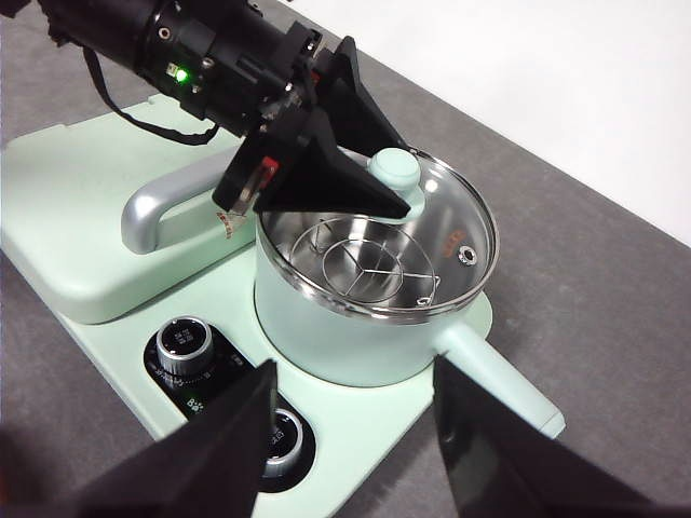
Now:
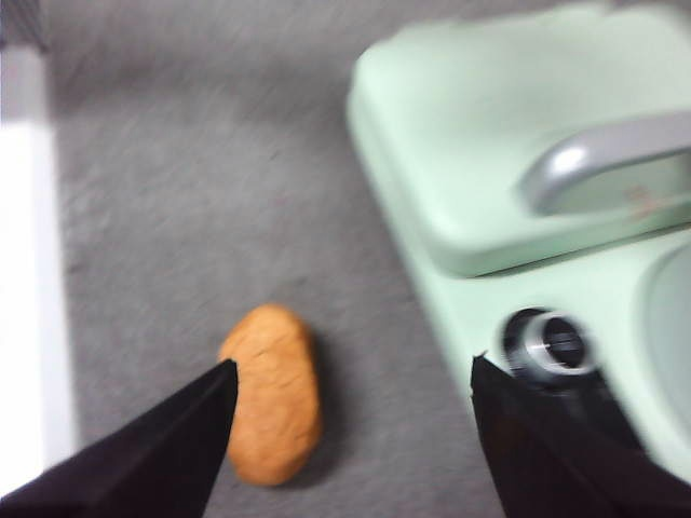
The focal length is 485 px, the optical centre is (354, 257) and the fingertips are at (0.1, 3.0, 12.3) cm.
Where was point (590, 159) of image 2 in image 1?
[158, 199]
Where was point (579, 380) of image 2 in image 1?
[208, 358]
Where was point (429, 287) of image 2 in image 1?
[78, 342]
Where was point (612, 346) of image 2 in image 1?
[237, 327]
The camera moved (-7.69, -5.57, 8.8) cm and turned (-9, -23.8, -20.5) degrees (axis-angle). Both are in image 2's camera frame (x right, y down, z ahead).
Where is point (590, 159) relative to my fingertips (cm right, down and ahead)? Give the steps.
Match in image 1: (158, 199)
Lens distortion: small
Corrected for the turn = (158, 199) rotated by (9, 23.8, 20.5) degrees = (407, 98)
Disparity in x = 407 - 590 = -183 px
Pixels from centre = 407 - 354 = 53 px
Depth = (focal length · move right - pixels from centre · move ahead) / disparity = (485 · (-7.69) - 53 · 8.8) / (-183) = (-3729.65 - 466.4) / (-183) = -4196.05 / (-183) = 22.9 cm
Right of the camera = (x - centre x) · depth / focal length = (590 - 354) · 22.9 / 485 = 11.1 cm
Down from the camera = (y - centre y) · depth / focal length = (159 - 257) · 22.9 / 485 = -4.6 cm
From the fingertips = (right, down, depth) - fingertips = (11.1, -4.6, 22.9) - (0.1, 3.0, 12.3) = (11.0, -7.6, 10.6) cm
Between the fingers? no
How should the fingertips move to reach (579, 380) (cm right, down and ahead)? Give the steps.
Match in image 1: (208, 358)
Lens distortion: small
Corrected for the turn = (208, 358) rotated by (9, 23.8, 20.5) degrees = (400, 259)
Disparity in x = 400 - 579 = -179 px
Pixels from centre = 400 - 354 = 46 px
Depth = (focal length · move right - pixels from centre · move ahead) / disparity = (485 · (-7.69) - 46 · 8.8) / (-179) = (-3729.65 - 404.8) / (-179) = -4134.45 / (-179) = 23.1 cm
Right of the camera = (x - centre x) · depth / focal length = (579 - 354) · 23.1 / 485 = 10.7 cm
Down from the camera = (y - centre y) · depth / focal length = (380 - 257) · 23.1 / 485 = 5.9 cm
From the fingertips = (right, down, depth) - fingertips = (10.7, 5.9, 23.1) - (0.1, 3.0, 12.3) = (10.6, 2.9, 10.8) cm
Between the fingers? no
